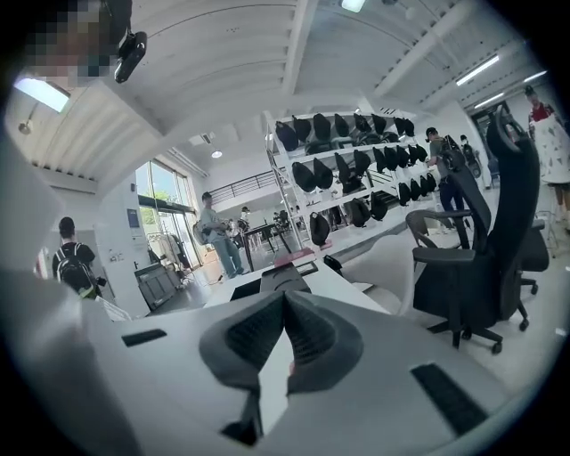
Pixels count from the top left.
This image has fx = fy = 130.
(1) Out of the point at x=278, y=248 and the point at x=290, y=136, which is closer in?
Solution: point at x=290, y=136
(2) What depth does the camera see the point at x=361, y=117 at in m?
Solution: 1.026
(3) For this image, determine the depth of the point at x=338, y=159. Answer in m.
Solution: 0.995
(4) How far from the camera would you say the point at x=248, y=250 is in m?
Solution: 1.972
